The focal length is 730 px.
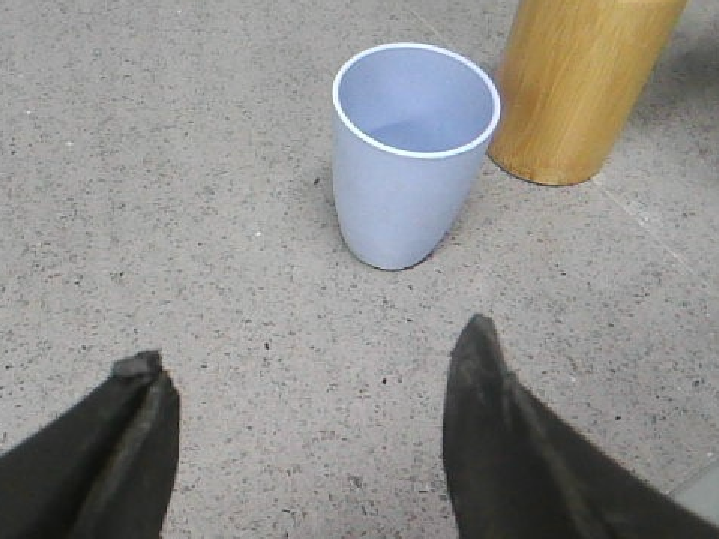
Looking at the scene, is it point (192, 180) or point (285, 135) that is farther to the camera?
point (285, 135)

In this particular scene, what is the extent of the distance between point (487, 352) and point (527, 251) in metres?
0.32

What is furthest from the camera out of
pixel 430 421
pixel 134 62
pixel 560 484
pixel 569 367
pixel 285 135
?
pixel 134 62

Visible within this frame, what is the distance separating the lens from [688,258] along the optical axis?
1.411 ft

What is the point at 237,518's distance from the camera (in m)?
0.32

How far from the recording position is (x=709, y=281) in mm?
422

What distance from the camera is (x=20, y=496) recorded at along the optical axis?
74mm

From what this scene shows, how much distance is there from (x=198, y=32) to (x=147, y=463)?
47.5 cm

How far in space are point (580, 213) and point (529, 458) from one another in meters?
0.37

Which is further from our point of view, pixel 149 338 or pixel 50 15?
pixel 50 15

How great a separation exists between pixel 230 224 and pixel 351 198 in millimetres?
92

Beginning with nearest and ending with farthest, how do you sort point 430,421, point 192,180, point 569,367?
point 430,421 → point 569,367 → point 192,180

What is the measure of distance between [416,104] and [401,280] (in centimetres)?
9.5

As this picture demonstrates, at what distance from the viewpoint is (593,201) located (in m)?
0.45

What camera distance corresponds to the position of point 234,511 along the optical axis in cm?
32.6

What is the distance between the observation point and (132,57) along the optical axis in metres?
0.50

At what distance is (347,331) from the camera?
38.4 cm

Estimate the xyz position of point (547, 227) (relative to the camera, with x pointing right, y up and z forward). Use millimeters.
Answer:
(110, 25, 437)

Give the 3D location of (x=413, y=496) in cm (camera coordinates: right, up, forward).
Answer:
(2.4, -10.1, 33.6)

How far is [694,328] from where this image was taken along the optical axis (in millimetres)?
402

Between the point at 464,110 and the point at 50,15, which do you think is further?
the point at 50,15

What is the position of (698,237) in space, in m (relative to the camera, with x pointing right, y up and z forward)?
(0.197, 0.019, 0.441)
